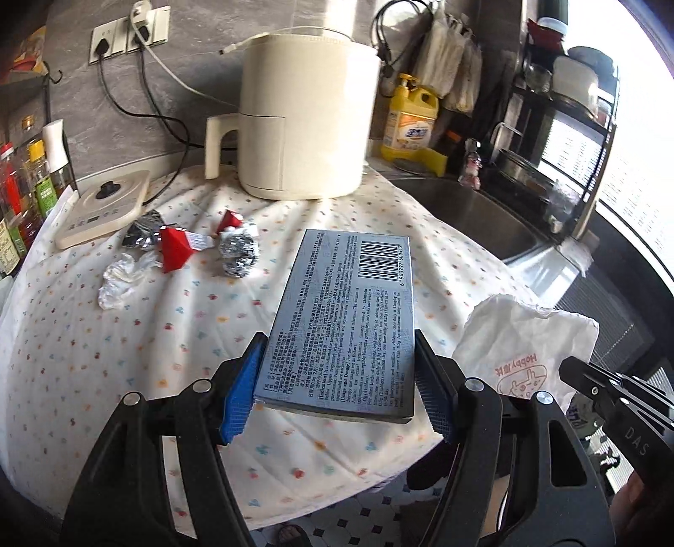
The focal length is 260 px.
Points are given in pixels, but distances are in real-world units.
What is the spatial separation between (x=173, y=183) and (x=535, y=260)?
679 millimetres

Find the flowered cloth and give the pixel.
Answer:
(127, 357)

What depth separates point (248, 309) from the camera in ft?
0.74

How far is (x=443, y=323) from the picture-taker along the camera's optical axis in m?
0.23

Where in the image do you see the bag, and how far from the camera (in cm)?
(518, 345), 14.4 cm

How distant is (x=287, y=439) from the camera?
144 millimetres

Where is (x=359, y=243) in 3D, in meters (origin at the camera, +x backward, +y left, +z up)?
(-0.144, -0.013, 0.015)

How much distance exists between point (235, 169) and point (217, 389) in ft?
1.50

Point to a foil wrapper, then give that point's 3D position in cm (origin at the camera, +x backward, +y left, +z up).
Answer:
[141, 231], at (-25.6, 24.5, 4.8)

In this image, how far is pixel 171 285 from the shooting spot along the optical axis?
0.719 feet

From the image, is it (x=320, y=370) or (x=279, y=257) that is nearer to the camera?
(x=320, y=370)

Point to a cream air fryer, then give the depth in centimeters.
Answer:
[303, 118], 29.8 centimeters

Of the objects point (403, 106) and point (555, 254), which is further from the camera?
point (403, 106)

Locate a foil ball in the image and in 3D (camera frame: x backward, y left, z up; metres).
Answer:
(238, 252), at (-0.240, 0.096, 0.017)

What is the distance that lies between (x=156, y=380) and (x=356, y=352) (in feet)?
0.53

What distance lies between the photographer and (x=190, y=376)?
16.5cm

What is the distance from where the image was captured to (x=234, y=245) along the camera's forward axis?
243 mm

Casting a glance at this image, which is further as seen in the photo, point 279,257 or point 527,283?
point 527,283

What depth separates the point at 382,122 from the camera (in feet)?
1.97

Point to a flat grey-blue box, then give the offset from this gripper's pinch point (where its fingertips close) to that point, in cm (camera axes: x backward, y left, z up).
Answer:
(345, 319), offset (1.9, -0.4, 1.3)

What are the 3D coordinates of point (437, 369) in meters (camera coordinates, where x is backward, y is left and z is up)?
(-0.084, -0.036, -0.036)

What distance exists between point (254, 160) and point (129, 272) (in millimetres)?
226

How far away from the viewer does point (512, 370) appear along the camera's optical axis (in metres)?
0.14
